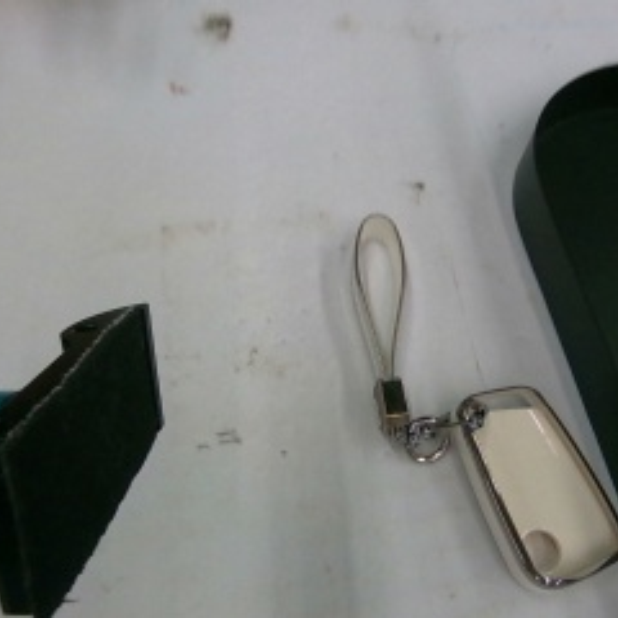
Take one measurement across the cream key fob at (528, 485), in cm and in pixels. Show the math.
Real size ≈ 4.1 cm
Opposite edges: (482, 509), (583, 458)
Size in the image = √((583 − 482)² + (509 − 458)²) = 113 px
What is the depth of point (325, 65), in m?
0.315
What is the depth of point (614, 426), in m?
0.199
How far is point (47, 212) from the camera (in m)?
0.252
